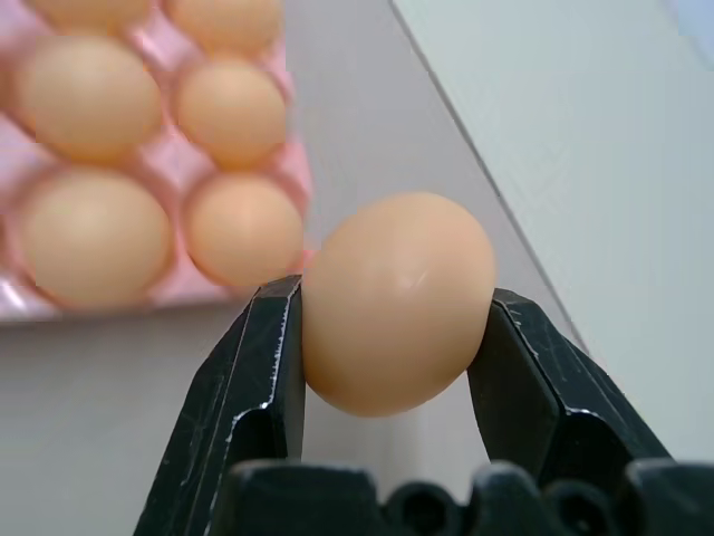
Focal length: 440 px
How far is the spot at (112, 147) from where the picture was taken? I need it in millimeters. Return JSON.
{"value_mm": 130}

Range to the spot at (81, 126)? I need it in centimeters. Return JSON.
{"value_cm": 12.5}

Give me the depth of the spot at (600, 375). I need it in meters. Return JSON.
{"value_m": 0.065}

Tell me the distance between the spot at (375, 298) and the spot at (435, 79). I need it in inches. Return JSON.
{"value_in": 8.9}

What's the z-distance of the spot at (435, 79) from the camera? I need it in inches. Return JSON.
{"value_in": 10.4}

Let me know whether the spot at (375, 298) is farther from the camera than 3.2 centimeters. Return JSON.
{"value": true}

